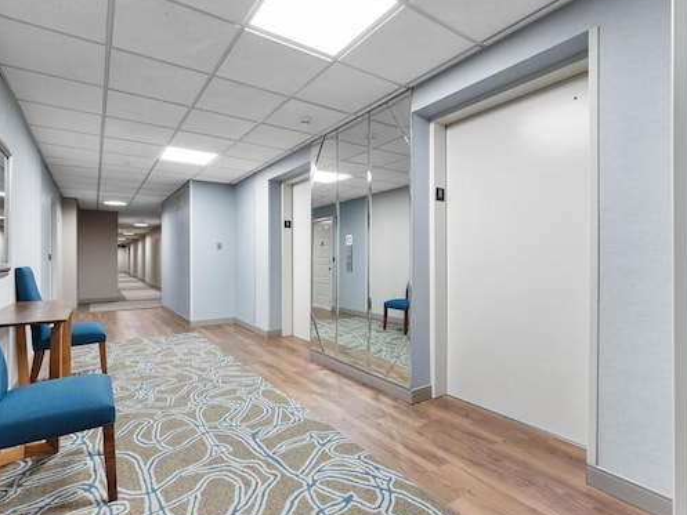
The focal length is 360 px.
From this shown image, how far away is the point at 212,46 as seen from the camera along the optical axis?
2322 millimetres

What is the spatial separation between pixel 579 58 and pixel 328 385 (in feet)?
10.4

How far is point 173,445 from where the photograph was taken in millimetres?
2304

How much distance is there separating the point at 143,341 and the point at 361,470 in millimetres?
4218

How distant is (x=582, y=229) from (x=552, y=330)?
71 centimetres

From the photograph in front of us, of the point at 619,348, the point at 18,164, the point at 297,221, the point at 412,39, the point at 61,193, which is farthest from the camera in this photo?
the point at 61,193

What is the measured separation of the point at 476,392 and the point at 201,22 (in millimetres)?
3295

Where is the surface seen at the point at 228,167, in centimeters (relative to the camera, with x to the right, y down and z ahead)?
(-179, -139, 548)

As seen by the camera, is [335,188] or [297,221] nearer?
[335,188]

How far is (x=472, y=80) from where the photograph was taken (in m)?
2.59

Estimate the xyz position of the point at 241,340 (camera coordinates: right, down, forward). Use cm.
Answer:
(-153, 122, 531)

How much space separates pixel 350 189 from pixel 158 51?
214 centimetres

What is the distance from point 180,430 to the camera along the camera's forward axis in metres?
2.51

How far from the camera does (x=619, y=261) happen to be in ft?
6.31

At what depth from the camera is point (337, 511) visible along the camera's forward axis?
68.4 inches

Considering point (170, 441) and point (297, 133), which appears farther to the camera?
point (297, 133)

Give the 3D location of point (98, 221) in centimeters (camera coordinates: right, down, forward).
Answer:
(-724, -106, 1032)

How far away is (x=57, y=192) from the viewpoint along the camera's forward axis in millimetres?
7001

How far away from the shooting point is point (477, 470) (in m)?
2.14

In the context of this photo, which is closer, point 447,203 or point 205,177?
point 447,203

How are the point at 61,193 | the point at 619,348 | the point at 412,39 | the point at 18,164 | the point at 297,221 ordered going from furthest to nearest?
the point at 61,193
the point at 297,221
the point at 18,164
the point at 412,39
the point at 619,348

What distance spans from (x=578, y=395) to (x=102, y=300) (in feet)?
37.0

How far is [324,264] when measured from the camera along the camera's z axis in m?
4.41
